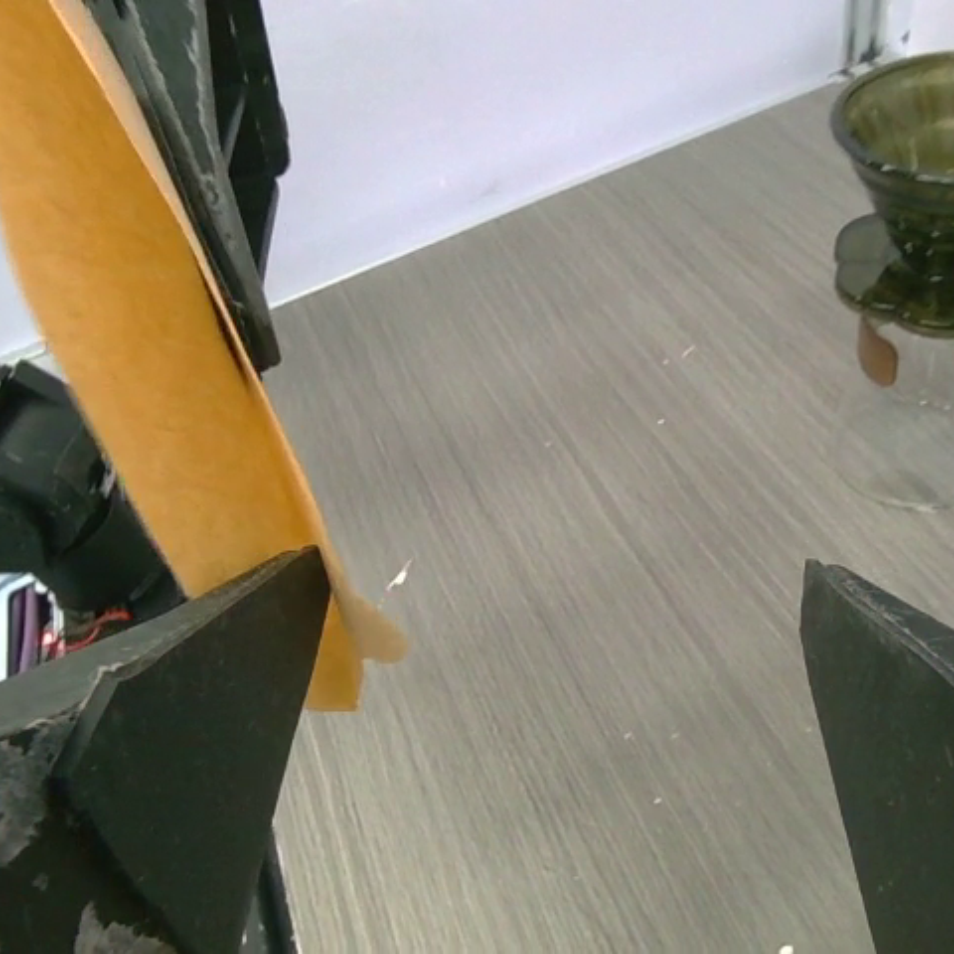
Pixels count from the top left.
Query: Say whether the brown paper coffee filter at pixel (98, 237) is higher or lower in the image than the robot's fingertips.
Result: Higher.
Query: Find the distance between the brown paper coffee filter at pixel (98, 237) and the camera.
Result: 10.1 centimeters.
